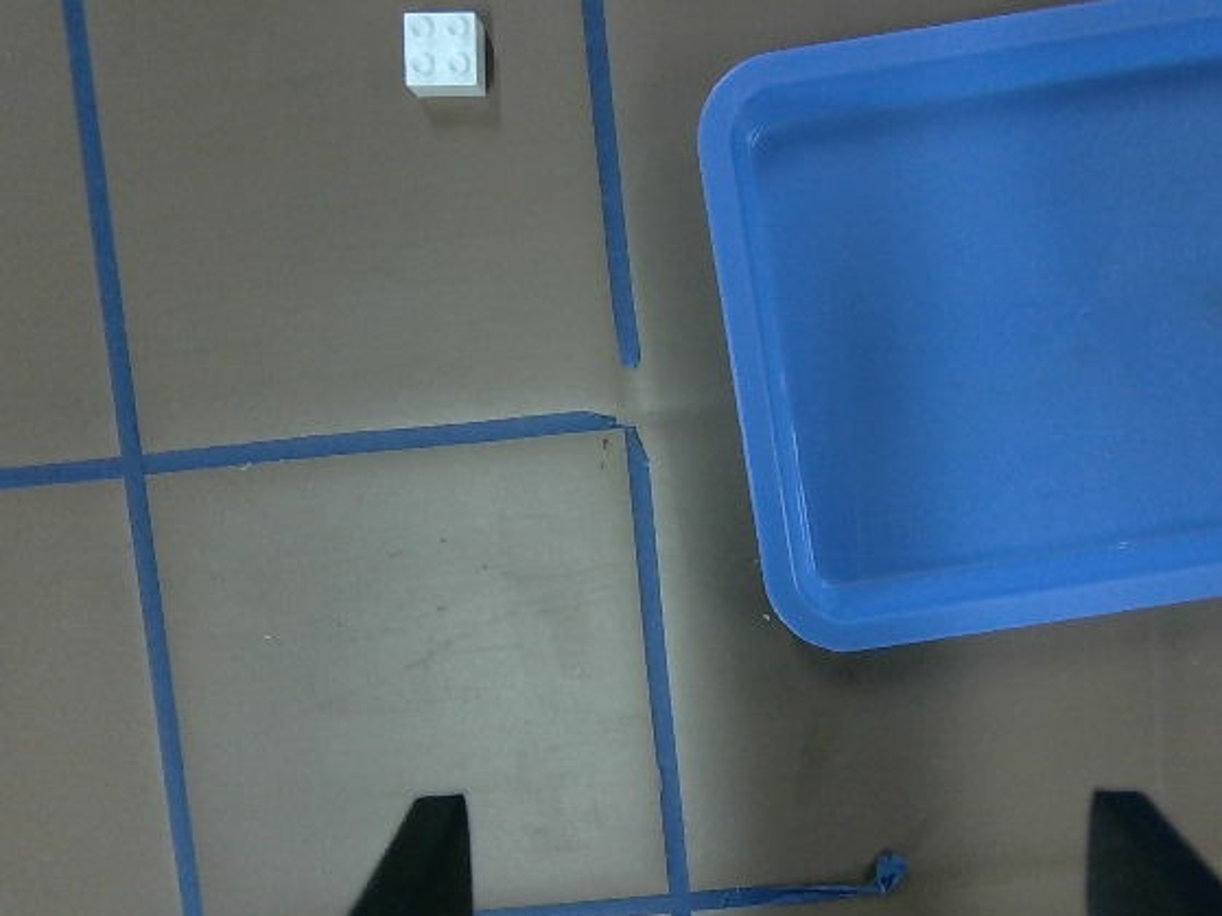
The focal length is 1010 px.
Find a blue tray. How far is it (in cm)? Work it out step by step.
Position in the image: (1056, 263)
Edge pixels: (1042, 12), (1131, 607)
Span in the image = sqrt((1131 - 1042)^2 + (607 - 12)^2) = 602 px
Actual span ≈ 26.7 cm
Depth = focal length * actual span / span in the image = 1010 * 26.7 / 602 = 44.8 cm
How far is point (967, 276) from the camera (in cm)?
47.7
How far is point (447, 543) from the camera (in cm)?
49.0
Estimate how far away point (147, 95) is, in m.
0.478
